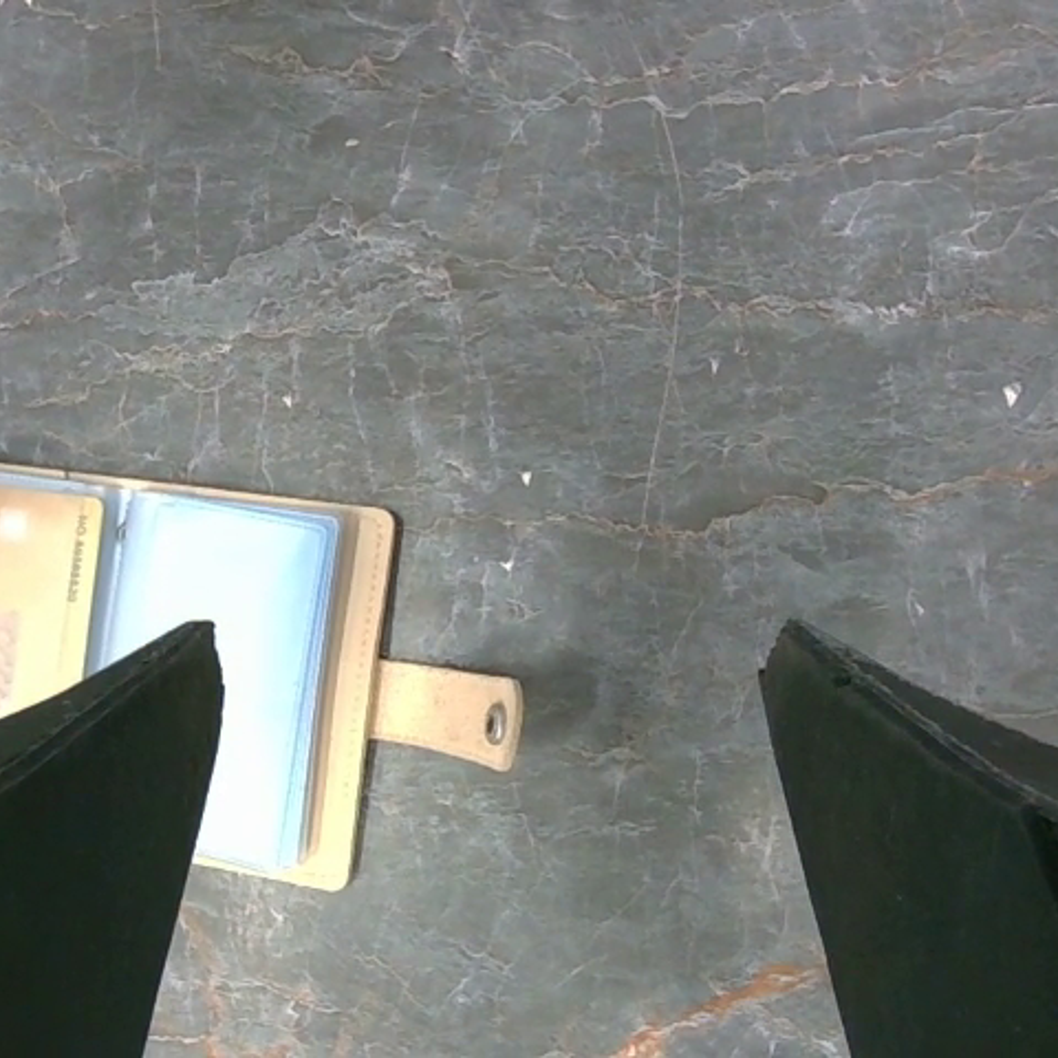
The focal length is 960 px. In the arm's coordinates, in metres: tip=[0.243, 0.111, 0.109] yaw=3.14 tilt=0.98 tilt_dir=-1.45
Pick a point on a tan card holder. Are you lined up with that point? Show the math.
Tan card holder: pixel (446, 710)
Where the gripper would land, going straight down: (569, 626)
Error right in the image ≈ -0.032 m
Error up in the image ≈ -0.022 m
Image right, in the arm's axes = (cos(yaw), sin(yaw)) = (cos(3.14), sin(3.14)) = (-1.000, 0.002)
Image up, in the arm's axes = (-sin(yaw), cos(yaw)) = (-0.002, -1.000)
Move = error right · image right + error up · image up = -0.032 · (-1.000, 0.002) + (-0.022) · (-0.002, -1.000) = (0.032, 0.022) m
Goal = tip + move = (0.243, 0.111) + (0.032, 0.022) = (0.275, 0.133) m
Length of the move = √(0.032² + 0.022²) = 0.039 m
Lined up (within 0.02 m)? 0.039 ≥ 0.02, so no
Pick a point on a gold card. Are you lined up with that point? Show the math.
Gold card: pixel (9, 538)
Where the gripper would land, going straight down: (569, 626)
Error right in the image ≈ -0.161 m
Error up in the image ≈ 0.025 m
Image right, in the arm's axes = (cos(yaw), sin(yaw)) = (cos(3.14), sin(3.14)) = (-1.000, 0.002)
Image up, in the arm's axes = (-sin(yaw), cos(yaw)) = (-0.002, -1.000)
Move = error right · image right + error up · image up = -0.161 · (-1.000, 0.002) + 0.025 · (-0.002, -1.000) = (0.161, -0.025) m
Goal = tip + move = (0.243, 0.111) + (0.161, -0.025) = (0.404, 0.086) m
Length of the move = √(0.161² + (-0.025)²) = 0.163 m
Lined up (within 0.02 m)? 0.163 ≥ 0.02, so no
